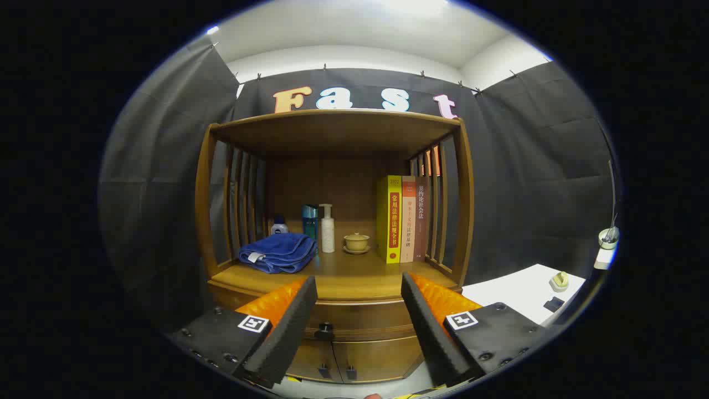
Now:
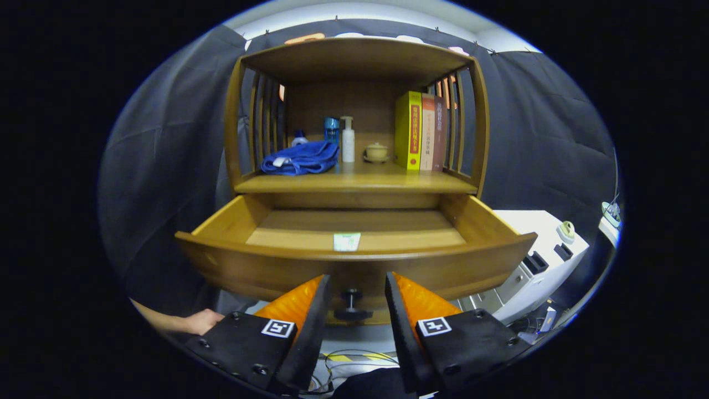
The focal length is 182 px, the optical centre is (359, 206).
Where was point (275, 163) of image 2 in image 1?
[249, 257]
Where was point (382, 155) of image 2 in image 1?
[362, 247]
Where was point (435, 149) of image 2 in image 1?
[416, 240]
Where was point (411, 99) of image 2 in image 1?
[390, 185]
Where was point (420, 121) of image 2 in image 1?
[399, 211]
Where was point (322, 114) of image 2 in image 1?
[301, 196]
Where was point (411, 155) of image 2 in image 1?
[390, 249]
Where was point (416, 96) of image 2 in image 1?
[396, 181]
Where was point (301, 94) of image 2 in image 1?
[279, 170]
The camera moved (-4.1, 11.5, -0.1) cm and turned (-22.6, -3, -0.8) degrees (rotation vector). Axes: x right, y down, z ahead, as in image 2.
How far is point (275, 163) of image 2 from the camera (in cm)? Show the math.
Match in image 1: (249, 257)
Lens distortion: too large to triangulate
Estimated depth ≈ 43.6 cm
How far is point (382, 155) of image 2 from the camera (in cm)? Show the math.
Match in image 1: (362, 247)
Lens distortion: too large to triangulate
Estimated depth ≈ 62.3 cm
